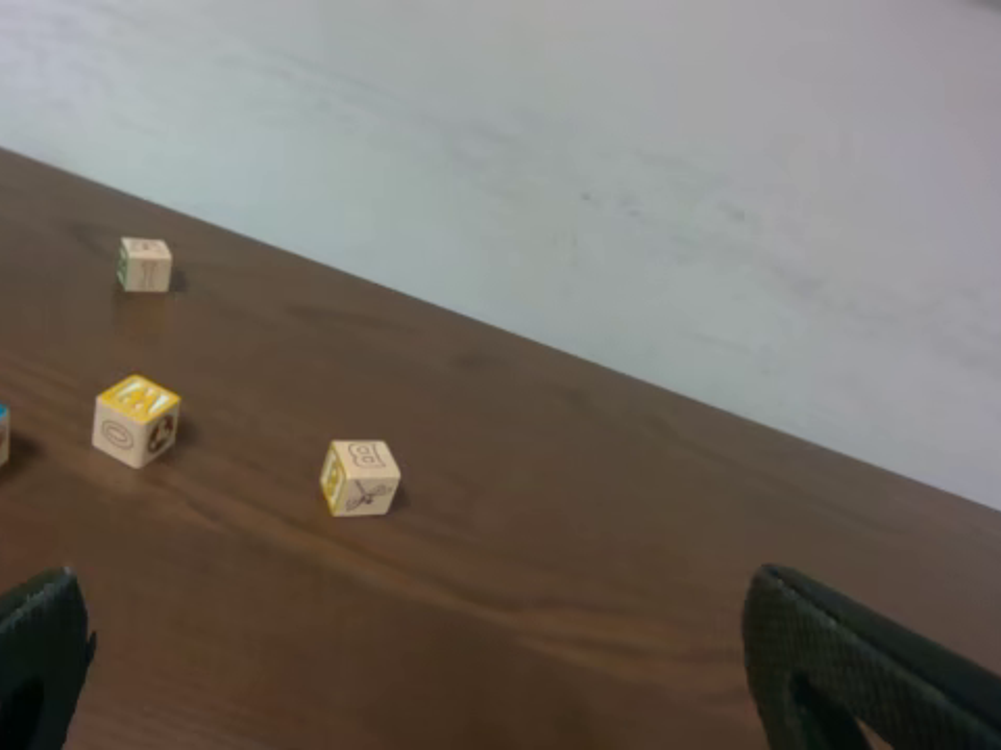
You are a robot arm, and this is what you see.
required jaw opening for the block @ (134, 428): 1.7 inches
